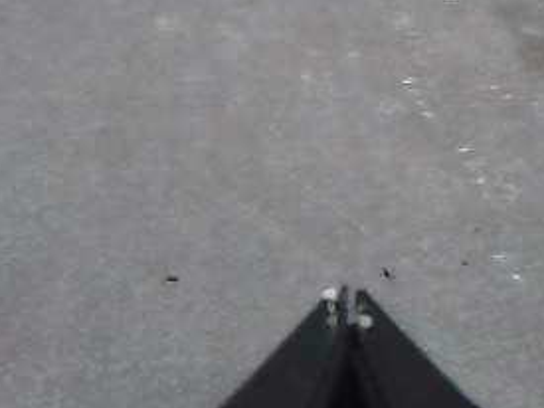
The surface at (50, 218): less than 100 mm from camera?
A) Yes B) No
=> B
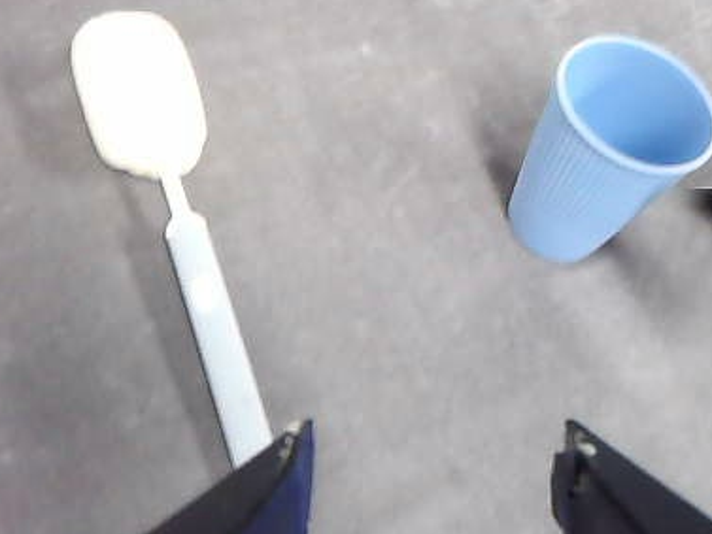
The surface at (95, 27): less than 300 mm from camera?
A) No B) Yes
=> A
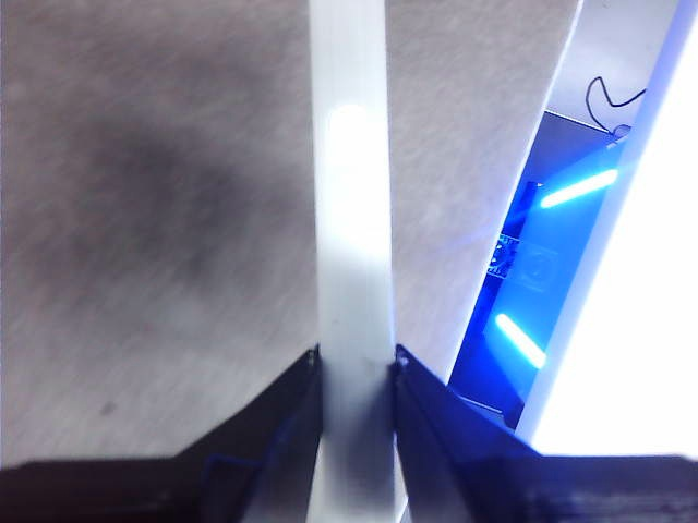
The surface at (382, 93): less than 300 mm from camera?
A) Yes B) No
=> A
